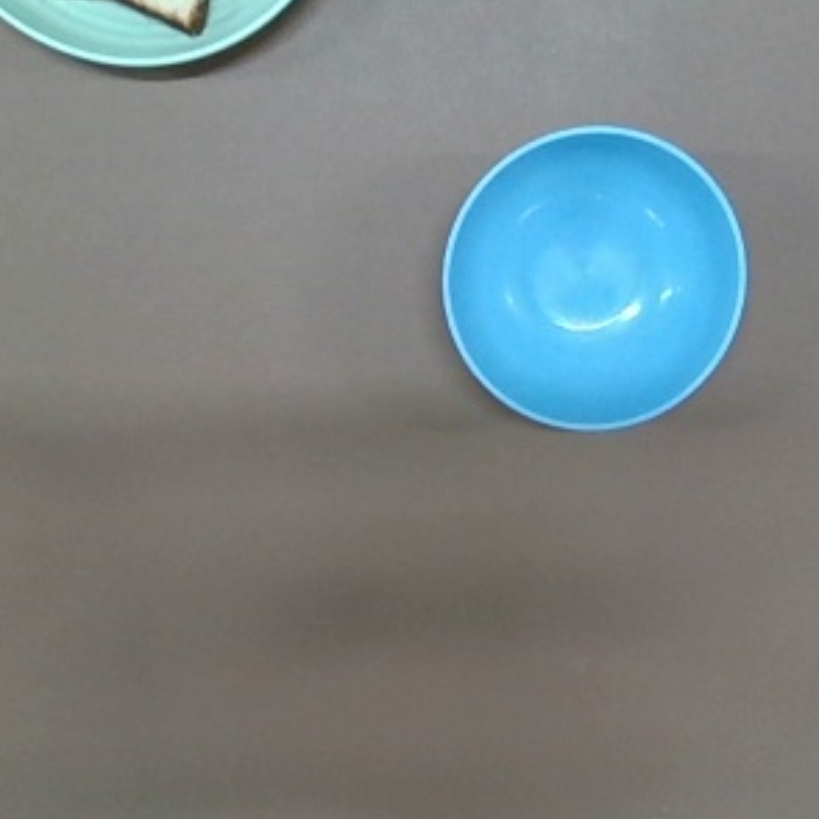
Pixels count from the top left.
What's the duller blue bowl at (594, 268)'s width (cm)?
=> 13.4 centimeters
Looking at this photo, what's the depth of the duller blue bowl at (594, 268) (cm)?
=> 51.5 centimeters
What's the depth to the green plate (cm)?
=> 48.6 centimeters
